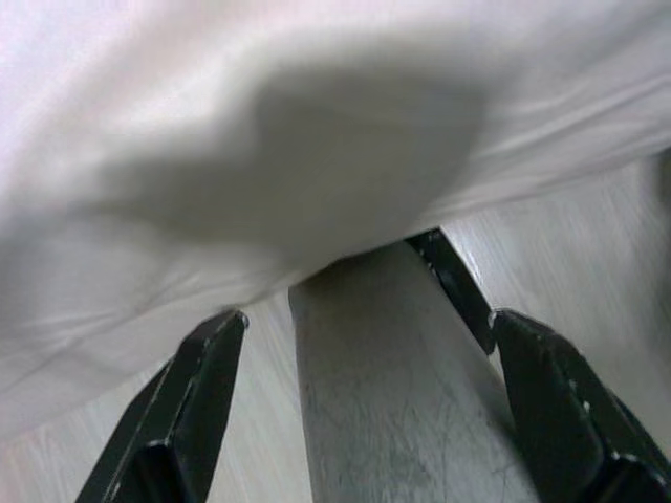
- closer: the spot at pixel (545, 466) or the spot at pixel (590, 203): spot at pixel (545, 466)
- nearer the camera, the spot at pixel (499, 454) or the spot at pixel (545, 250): spot at pixel (499, 454)
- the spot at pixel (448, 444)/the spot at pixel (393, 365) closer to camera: spot at pixel (448, 444)
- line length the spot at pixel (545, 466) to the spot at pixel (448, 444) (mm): 30
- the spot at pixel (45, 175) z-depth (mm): 103
